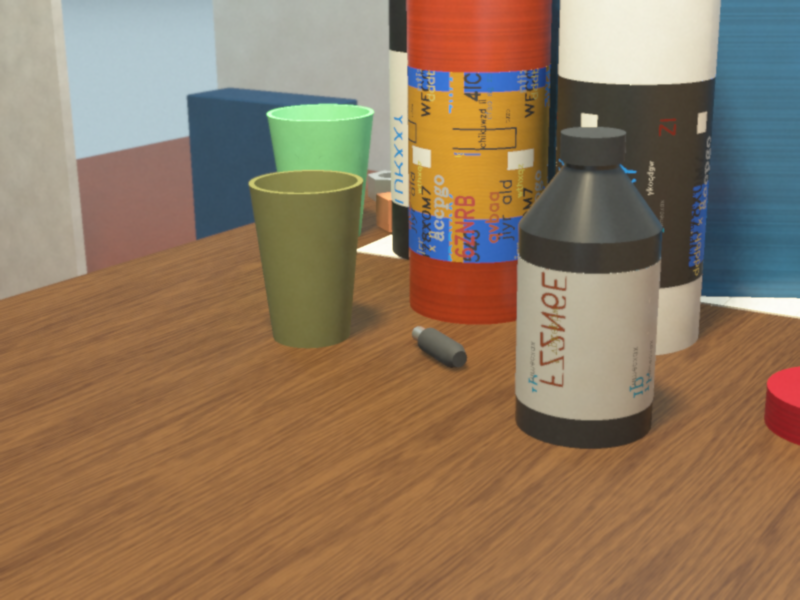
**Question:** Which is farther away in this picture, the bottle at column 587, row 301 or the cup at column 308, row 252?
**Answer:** the cup

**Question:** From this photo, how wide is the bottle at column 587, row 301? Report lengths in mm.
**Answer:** roughly 66 millimeters

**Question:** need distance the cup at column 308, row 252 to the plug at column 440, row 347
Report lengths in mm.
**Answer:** roughly 93 millimeters

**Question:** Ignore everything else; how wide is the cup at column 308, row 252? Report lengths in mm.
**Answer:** roughly 55 millimeters

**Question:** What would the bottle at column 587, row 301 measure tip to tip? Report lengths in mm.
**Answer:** roughly 152 millimeters

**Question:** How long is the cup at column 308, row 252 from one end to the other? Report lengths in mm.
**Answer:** roughly 110 millimeters

